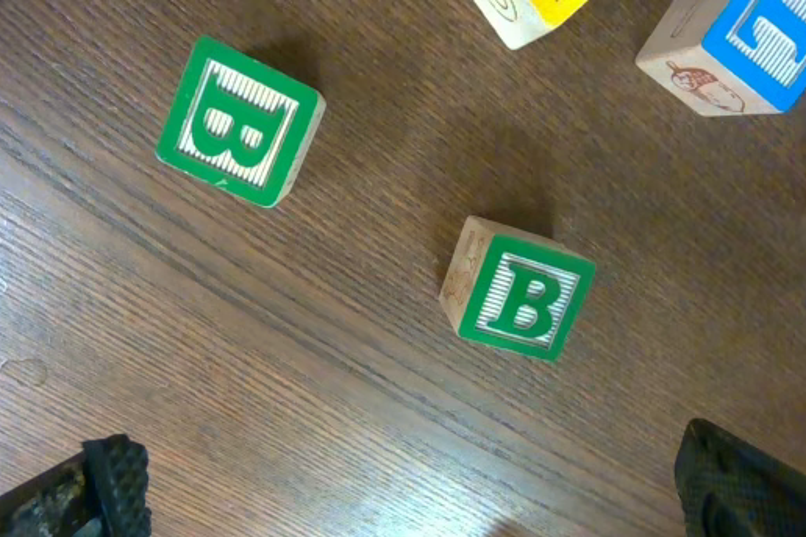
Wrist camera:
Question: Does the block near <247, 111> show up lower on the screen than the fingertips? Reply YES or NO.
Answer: NO.

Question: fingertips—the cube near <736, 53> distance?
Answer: 12.4 centimetres.

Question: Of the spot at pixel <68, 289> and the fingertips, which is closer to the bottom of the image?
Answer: The fingertips.

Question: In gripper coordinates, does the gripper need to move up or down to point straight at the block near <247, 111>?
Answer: Up.

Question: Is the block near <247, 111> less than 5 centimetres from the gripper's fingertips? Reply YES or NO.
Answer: NO.

